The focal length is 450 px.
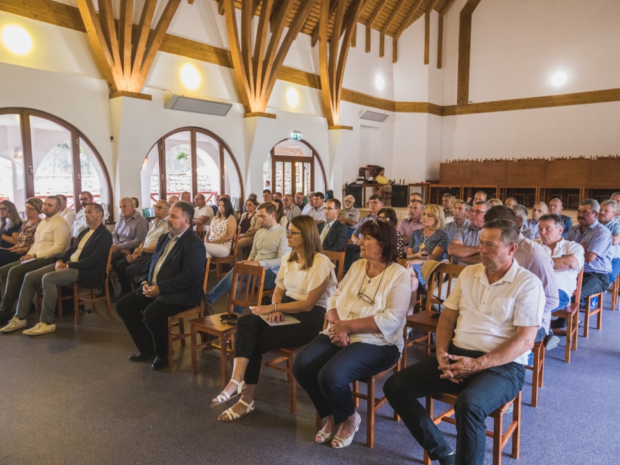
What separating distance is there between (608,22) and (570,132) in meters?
2.81

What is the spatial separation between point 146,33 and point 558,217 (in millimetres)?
6965

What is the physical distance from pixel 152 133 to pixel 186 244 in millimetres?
5615

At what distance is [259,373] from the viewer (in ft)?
9.61

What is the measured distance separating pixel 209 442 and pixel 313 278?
1137 mm

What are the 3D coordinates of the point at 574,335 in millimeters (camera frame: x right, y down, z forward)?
(2260, 885, 3902)

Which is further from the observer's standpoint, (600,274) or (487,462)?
(600,274)

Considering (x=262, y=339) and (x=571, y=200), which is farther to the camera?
(x=571, y=200)

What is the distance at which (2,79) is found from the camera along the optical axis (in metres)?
6.55

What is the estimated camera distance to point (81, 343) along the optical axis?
13.3 feet

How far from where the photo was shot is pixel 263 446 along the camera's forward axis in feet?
8.18

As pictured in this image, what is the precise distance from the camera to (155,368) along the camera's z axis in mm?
3501

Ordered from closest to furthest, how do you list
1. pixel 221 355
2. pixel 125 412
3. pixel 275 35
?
pixel 125 412 → pixel 221 355 → pixel 275 35

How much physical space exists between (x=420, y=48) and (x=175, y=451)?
13639mm

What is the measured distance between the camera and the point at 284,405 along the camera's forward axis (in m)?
2.97

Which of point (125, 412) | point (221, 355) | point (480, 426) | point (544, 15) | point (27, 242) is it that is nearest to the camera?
point (480, 426)

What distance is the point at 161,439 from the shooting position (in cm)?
256

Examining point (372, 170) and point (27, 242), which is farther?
point (372, 170)

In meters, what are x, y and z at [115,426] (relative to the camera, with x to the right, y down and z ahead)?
(-1.16, 1.15, 2.70)

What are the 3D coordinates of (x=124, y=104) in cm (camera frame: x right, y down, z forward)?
(-314, -216, 767)

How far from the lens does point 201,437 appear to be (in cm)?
258

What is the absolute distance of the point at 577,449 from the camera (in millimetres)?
2419

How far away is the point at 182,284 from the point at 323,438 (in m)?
1.62
